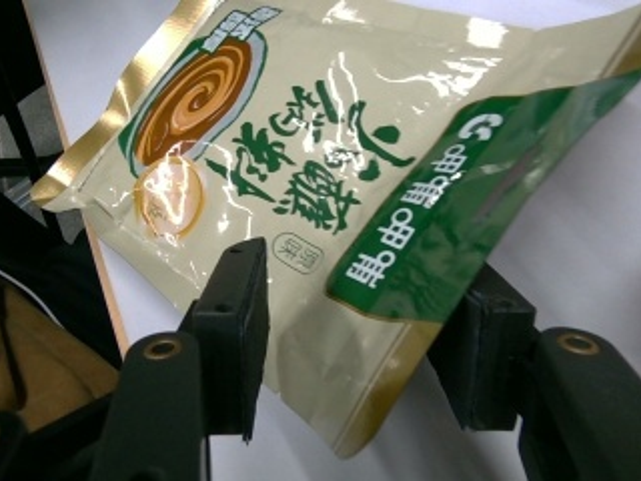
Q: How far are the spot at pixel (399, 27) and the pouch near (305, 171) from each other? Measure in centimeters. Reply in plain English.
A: In the real scene, the spot at pixel (399, 27) and the pouch near (305, 171) are separated by 6.6 centimeters, point to point.
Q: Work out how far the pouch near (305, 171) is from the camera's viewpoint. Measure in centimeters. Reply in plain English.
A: From the viewpoint of this photo, the pouch near (305, 171) is 13.8 centimeters away.
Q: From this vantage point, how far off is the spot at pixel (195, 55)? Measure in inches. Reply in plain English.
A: The depth of the spot at pixel (195, 55) is 6.9 inches.
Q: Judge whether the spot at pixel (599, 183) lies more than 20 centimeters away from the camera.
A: No
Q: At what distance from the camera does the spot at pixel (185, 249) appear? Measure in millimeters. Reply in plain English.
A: In this image, the depth of the spot at pixel (185, 249) is roughly 149 millimeters.
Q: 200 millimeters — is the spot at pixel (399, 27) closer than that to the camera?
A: Yes
